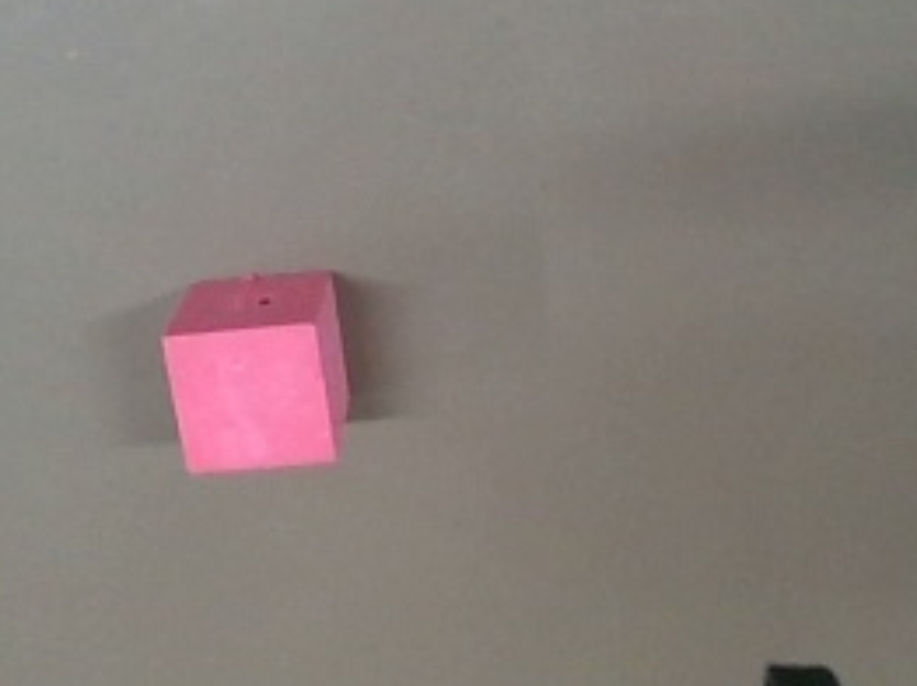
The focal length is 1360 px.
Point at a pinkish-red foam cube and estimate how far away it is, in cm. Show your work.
Pixel: (253, 344)
Edge pixels: (247, 279), (264, 467)
Size in pixels = sqrt((264 - 247)^2 + (467 - 279)^2) = 189 px
True size ≈ 7.8 cm
Distance = focal length * true size / size in pixels = 1360 * 7.8 / 189 = 56.1 cm
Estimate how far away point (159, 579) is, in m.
0.616
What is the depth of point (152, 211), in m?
0.564
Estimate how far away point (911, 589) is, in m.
0.611
